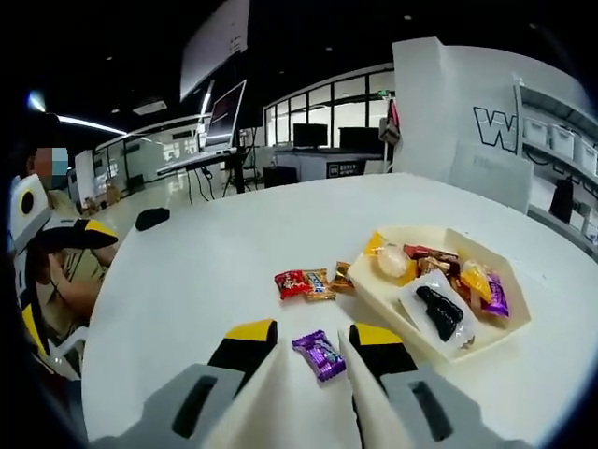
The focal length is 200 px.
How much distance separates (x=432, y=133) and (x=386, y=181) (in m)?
1.92

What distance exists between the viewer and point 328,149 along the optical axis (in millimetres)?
2642

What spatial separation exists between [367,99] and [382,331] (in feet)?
13.02

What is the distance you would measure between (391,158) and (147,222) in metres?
2.68

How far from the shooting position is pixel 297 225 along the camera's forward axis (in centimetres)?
33.7

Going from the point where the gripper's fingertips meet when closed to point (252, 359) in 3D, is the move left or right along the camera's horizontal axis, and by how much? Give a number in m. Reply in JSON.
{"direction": "left", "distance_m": 0.034}

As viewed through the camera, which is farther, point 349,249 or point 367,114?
point 367,114

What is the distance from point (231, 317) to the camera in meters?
0.16

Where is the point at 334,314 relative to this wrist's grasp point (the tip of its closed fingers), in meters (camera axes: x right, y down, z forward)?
(0.011, 0.016, 0.038)

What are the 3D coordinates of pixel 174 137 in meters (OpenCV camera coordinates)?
(-3.793, -2.693, 4.027)

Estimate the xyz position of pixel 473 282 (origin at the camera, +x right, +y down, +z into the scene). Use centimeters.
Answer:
(15.1, 4.4, 13.3)

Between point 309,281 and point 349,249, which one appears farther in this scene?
point 349,249

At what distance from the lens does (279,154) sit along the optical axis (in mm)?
2639

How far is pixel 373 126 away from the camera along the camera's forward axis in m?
3.08

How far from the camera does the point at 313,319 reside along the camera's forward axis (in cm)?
16.1

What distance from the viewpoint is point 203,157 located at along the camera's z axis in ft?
1.64

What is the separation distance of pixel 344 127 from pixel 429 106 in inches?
76.43

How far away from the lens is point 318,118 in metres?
4.05

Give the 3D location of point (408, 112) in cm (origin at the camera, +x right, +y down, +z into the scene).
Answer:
(124.5, -154.5, 192.0)

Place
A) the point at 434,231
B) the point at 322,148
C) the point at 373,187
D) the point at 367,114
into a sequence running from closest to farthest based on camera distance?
1. the point at 434,231
2. the point at 373,187
3. the point at 322,148
4. the point at 367,114

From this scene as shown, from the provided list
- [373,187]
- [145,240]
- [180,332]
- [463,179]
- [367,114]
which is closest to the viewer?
[180,332]

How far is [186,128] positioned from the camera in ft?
13.64

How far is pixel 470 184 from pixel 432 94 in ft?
6.12

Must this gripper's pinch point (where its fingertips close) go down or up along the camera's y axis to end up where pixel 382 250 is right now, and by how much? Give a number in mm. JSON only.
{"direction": "up", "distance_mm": 39}

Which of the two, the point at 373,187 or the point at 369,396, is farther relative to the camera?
the point at 373,187

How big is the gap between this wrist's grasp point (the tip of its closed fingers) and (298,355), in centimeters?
4.1

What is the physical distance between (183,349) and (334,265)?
0.615ft
